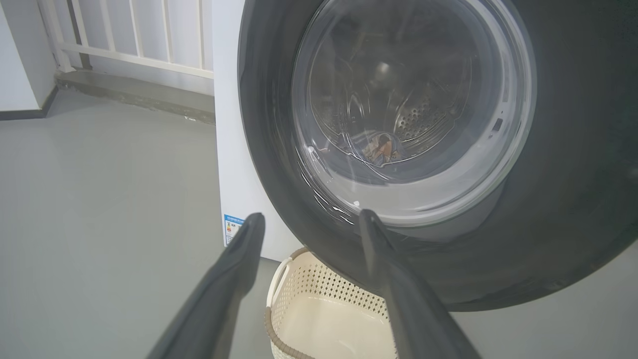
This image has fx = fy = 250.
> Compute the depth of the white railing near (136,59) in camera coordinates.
roughly 117.0 cm
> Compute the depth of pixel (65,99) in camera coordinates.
roughly 122.6 cm
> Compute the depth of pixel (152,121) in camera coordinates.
roughly 116.7 cm
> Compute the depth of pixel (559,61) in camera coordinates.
roughly 28.1 cm
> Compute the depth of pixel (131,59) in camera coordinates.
roughly 117.8 cm
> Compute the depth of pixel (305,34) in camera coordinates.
roughly 35.5 cm
